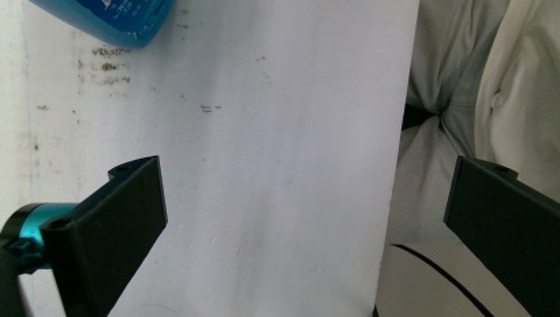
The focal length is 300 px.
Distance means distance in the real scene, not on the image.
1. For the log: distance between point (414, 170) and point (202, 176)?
About 10.9 inches.
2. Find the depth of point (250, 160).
Close to 9.5 inches.
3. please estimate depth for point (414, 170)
About 15.1 inches from the camera.
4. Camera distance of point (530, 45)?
Roughly 12.4 inches.
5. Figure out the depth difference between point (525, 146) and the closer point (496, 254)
Around 9.6 inches, I think.
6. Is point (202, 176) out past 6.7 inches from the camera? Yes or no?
yes
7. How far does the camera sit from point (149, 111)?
The depth is 9.1 inches.
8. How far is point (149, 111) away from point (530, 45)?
That's roughly 15.3 inches.
